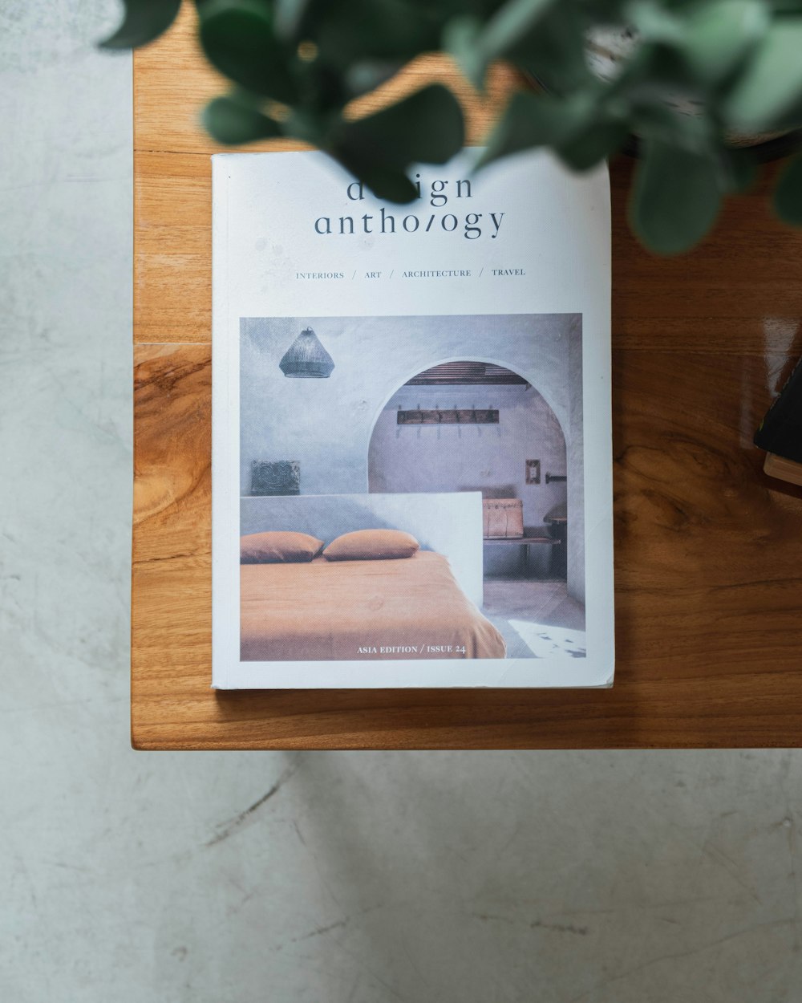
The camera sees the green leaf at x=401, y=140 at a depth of 50.8 cm.
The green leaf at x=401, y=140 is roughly 3.7 cm across.
